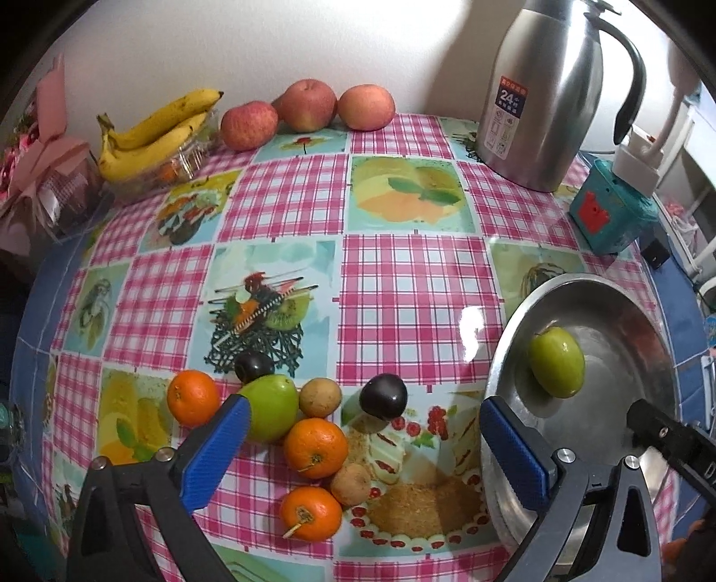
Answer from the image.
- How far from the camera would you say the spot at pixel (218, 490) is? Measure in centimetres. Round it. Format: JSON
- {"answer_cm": 15}
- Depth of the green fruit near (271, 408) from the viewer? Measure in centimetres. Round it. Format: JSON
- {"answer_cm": 14}
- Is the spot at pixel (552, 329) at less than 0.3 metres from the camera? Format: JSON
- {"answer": true}
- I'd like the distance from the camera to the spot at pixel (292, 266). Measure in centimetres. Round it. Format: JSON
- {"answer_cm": 22}
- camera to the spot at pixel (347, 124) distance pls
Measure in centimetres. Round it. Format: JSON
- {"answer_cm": 30}
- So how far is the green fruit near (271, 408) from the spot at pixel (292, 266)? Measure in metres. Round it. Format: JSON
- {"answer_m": 0.12}
